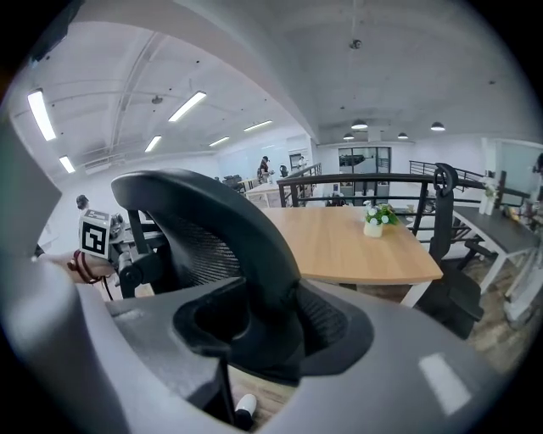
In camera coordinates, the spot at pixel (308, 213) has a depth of 107 centimeters.
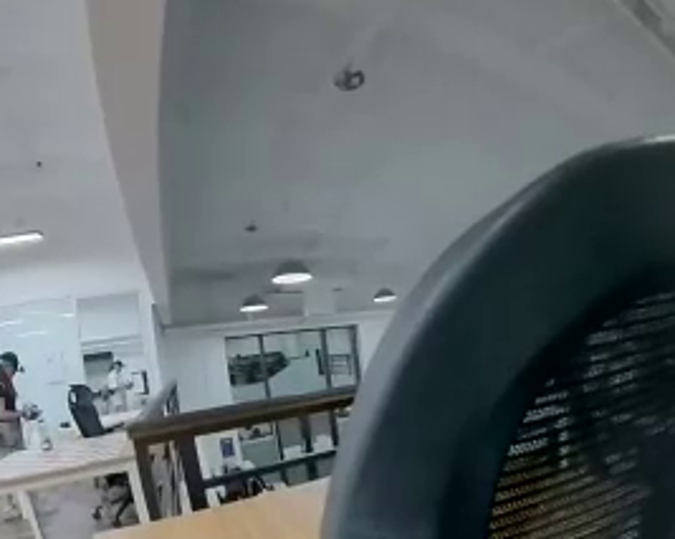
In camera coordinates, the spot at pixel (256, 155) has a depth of 432 centimeters.
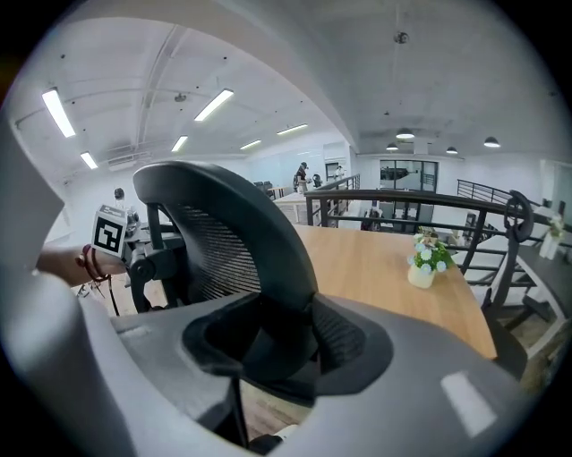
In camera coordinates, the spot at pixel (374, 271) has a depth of 53 centimeters.
